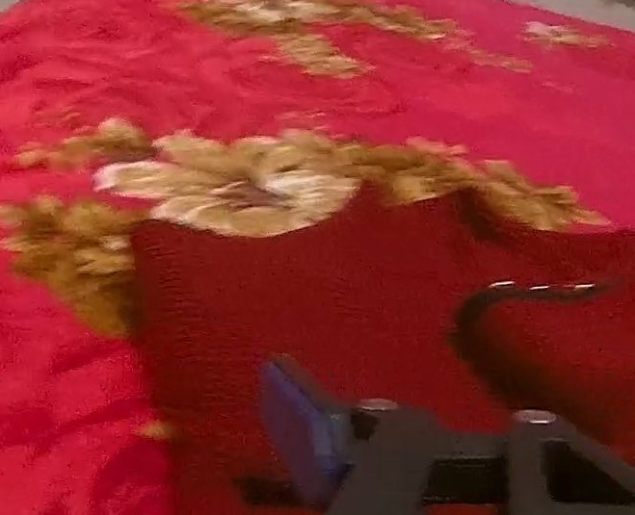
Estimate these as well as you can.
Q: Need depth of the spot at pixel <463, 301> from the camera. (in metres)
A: It's about 0.447 m away.
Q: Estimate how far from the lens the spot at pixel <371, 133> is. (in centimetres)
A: Close to 70.0 cm.
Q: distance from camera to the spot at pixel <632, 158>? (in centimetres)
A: It's roughly 83.3 cm from the lens.
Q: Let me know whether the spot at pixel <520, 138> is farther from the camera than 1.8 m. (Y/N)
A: N
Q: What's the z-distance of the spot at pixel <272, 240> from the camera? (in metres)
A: 0.451 m from the camera.
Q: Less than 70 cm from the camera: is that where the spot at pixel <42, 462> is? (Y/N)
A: Y
